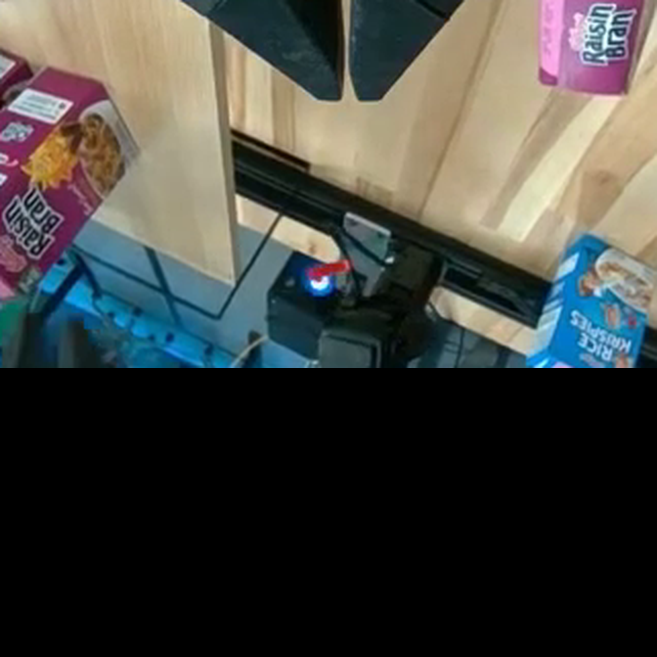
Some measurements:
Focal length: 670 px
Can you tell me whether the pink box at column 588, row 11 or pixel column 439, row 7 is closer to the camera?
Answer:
pixel column 439, row 7
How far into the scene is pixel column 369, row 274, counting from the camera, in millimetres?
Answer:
749
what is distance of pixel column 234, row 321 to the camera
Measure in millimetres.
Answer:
4127
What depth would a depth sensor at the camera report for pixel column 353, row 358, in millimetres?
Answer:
600
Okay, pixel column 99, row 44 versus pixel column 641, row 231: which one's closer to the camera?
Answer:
pixel column 99, row 44
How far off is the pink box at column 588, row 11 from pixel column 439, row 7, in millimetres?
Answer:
197
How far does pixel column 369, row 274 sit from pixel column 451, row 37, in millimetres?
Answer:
359
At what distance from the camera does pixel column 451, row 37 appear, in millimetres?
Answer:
457
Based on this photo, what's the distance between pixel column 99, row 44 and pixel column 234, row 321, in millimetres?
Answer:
3877
